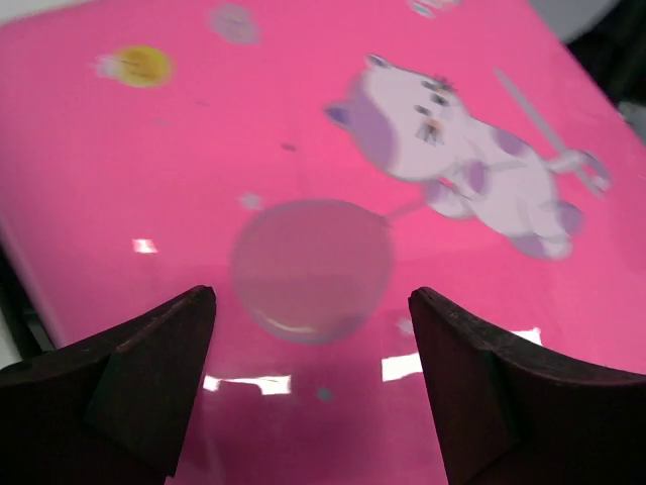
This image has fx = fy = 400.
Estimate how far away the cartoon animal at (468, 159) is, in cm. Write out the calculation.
Physical size ≈ 15.2 cm
Edges: (347, 98), (582, 218)
Apparent size = √((582 - 347)² + (218 - 98)²) = 264 px
Depth = focal length · physical size / apparent size = 400 · 15.2 / 264 = 23.0 cm
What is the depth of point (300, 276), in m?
0.17
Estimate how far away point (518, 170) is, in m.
0.23
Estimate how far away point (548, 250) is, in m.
0.21
